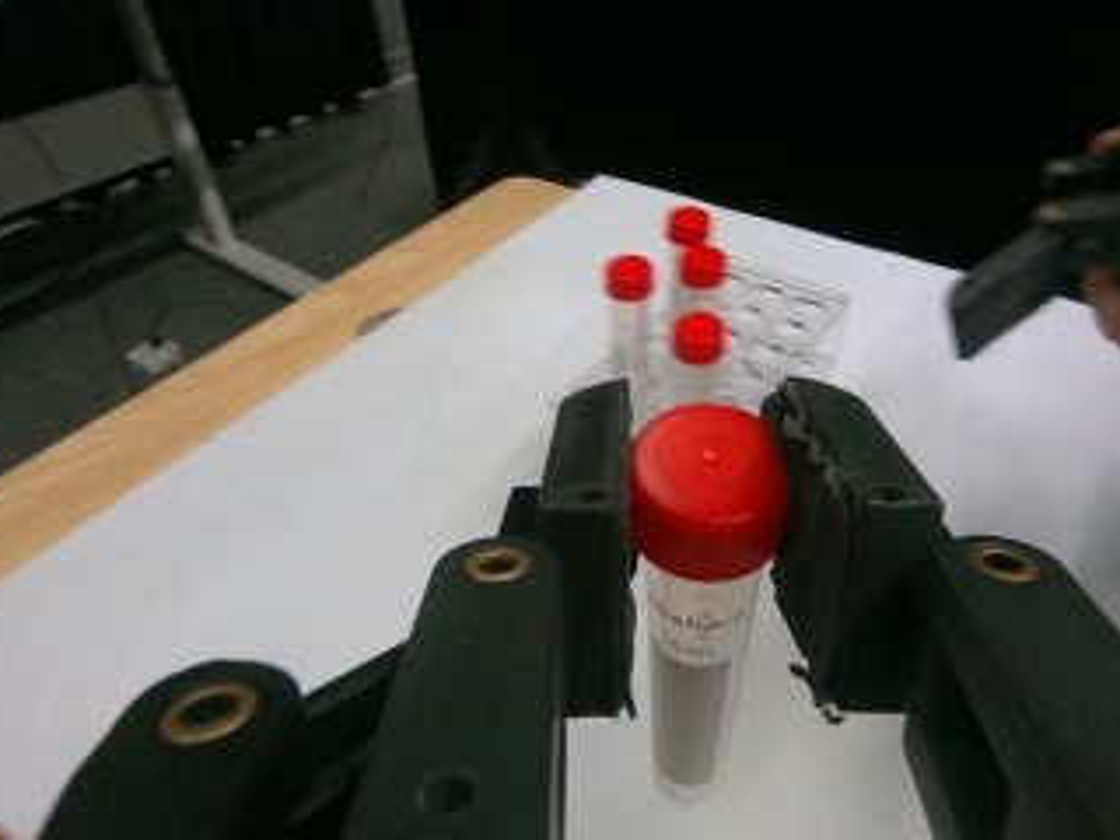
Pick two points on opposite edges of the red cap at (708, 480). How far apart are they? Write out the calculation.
True size ≈ 2.1 cm
Endpoints: (708, 404), (708, 579)
Size in the image = 579 − 404 = 175 px
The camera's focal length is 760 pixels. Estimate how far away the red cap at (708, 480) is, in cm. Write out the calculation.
Distance = focal length × true size / size in the image = 760 × 2.1 / 175 = 9.1 cm
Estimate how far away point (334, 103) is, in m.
2.385
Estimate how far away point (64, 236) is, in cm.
182.5
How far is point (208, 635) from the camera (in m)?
0.329
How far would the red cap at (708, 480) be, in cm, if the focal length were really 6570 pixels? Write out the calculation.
Distance = focal length × true size / size in the image = 6570 × 2.1 / 175 = 78.8 cm
